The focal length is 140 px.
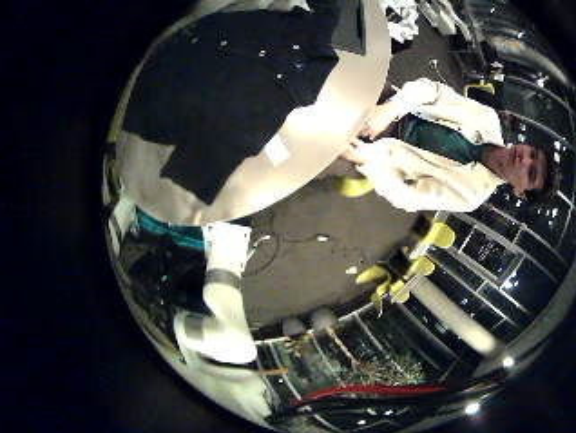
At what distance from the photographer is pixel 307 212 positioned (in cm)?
127.7

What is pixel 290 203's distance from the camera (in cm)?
120.7

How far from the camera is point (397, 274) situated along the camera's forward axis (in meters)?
1.889

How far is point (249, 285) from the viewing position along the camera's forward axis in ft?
5.707

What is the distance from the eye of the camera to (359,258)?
1.879m

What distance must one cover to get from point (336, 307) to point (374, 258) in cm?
163.9

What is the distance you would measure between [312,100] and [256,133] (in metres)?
0.126

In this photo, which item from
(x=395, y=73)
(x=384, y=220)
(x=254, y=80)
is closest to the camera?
(x=254, y=80)

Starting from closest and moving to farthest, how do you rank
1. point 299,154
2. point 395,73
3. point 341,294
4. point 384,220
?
point 299,154 → point 395,73 → point 384,220 → point 341,294

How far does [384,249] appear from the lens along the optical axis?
1951mm

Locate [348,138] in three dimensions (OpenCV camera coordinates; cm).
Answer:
(13.0, -18.2, 26.1)

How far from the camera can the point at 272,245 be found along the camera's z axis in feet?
4.693

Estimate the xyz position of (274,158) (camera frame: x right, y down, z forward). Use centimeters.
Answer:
(-3.3, -11.5, 27.3)

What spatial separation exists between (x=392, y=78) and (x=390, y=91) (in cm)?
89.2

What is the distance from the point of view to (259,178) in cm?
29.3

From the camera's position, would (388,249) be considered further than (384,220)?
Yes

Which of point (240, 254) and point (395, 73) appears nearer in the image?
point (240, 254)

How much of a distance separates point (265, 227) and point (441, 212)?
3.601 metres

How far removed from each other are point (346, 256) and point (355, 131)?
1817 mm

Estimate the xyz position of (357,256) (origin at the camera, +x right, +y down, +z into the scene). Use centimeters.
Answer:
(98.2, 63.6, 183.9)

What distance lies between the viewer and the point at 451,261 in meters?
1.756

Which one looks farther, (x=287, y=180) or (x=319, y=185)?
(x=319, y=185)

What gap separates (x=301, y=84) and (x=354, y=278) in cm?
266.8
